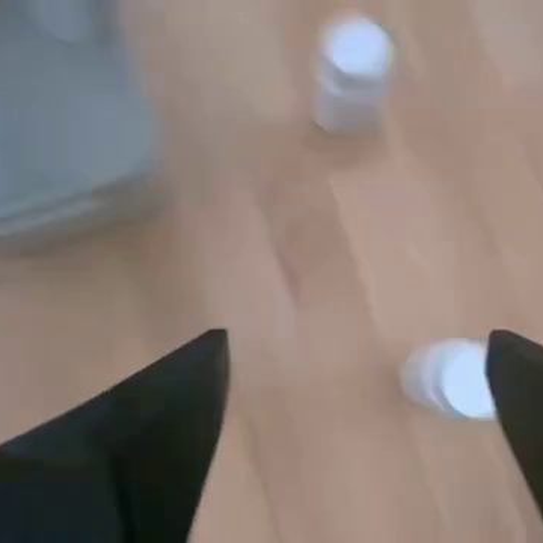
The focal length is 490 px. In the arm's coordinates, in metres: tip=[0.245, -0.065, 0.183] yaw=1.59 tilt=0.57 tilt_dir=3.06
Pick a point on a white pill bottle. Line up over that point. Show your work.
White pill bottle: pixel (355, 68)
Where the gripper would land: (307, 368)
Gap right in the image ≈ 0.020 m
Gap up in the image ≈ 0.155 m
Image right, in the arm's axes = (cos(yaw), sin(yaw)) = (cos(1.59), sin(1.59)) = (-0.019, 1.000)
Image up, in the arm's axes = (-sin(yaw), cos(yaw)) = (-1.000, -0.019)
Move = gap right × image right + gap up × image up = 0.020 × (-0.019, 1.000) + 0.155 × (-1.000, -0.019) = (-0.155, 0.017) m
Target = tip + move = (0.245, -0.065) + (-0.155, 0.017) = (0.090, -0.048) m
Length of the move = √((-0.155)² + 0.017²) = 0.156 m
Lined up already (within 0.02 m)? 0.156 ≥ 0.02, so no
